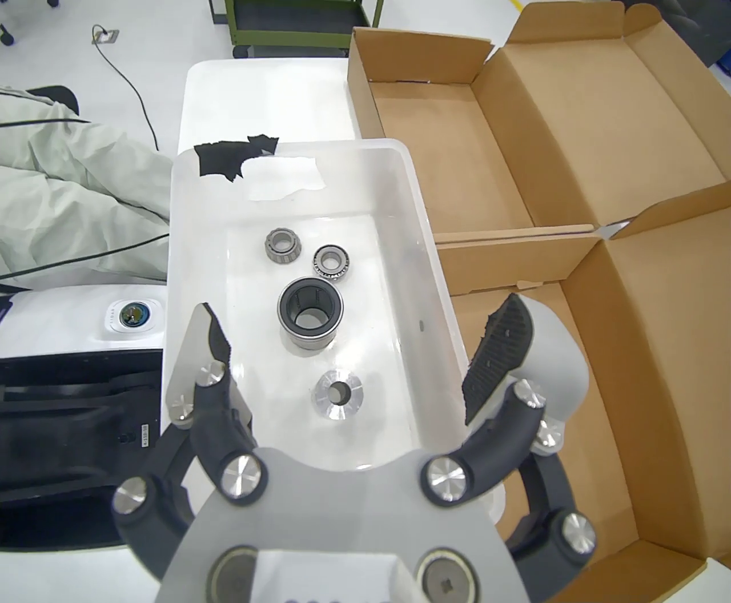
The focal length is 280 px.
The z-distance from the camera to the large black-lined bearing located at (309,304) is 240 millimeters.
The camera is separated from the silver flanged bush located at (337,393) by 215 millimeters.
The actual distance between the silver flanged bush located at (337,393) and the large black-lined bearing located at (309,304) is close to 78 millimeters.
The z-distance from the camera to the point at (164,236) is 537 millimeters.
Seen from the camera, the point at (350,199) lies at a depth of 296 millimeters.
